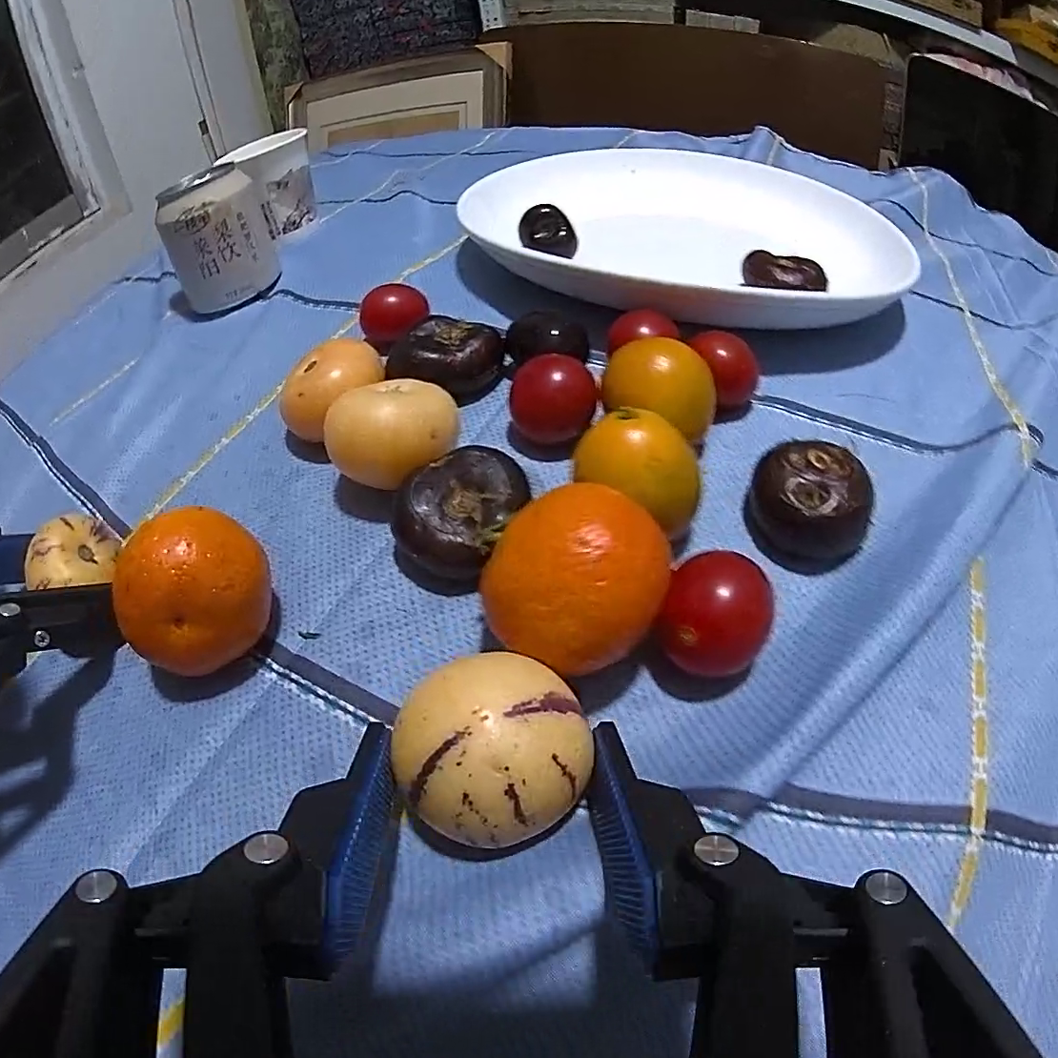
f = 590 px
Looking at the picture, what's the actual width of the smaller streaked pepino melon (centimetres)? A rough figure will do.
4
Distance of the white oval dish from the lens (centimetres)? A rough figure will do.
32
please estimate depth for the smaller streaked pepino melon
I need it in centimetres. A rough figure will do.
10
Find the distance between the smaller streaked pepino melon at x=493, y=747 and the paper cup at x=286, y=180. I need it in centimetres. A rough figure will do.
42
